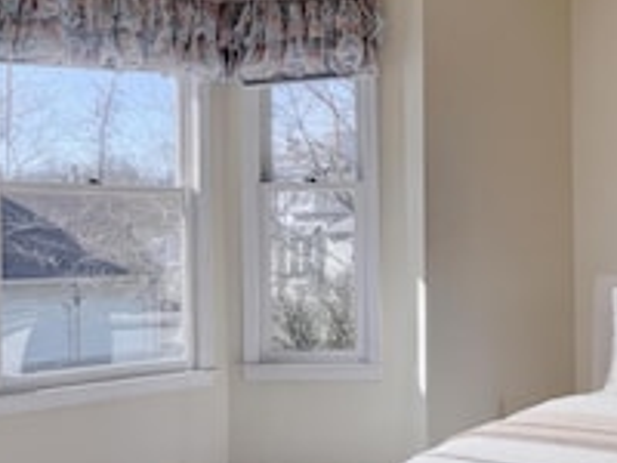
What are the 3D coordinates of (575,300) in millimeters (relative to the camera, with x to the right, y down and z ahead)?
(1330, 344, 5040)

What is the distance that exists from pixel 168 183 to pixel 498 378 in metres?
1.74

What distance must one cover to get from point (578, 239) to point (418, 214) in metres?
1.06

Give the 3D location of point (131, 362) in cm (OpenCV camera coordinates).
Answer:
(-76, 57, 449)

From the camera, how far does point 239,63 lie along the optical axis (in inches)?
179

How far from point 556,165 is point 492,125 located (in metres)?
0.51

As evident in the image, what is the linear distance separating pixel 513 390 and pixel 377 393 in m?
0.67

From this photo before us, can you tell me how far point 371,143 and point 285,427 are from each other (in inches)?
52.7

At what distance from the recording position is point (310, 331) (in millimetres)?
4707

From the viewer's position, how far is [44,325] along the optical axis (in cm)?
425

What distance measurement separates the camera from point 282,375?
4.63 m

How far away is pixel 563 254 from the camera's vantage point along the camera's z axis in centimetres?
500

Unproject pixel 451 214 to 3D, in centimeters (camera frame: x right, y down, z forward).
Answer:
(64, -8, 449)

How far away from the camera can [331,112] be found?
15.3ft

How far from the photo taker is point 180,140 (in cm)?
465

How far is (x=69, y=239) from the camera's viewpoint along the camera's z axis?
4.34 meters

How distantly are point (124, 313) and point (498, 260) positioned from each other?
5.54 ft

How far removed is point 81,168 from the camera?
4.38 meters
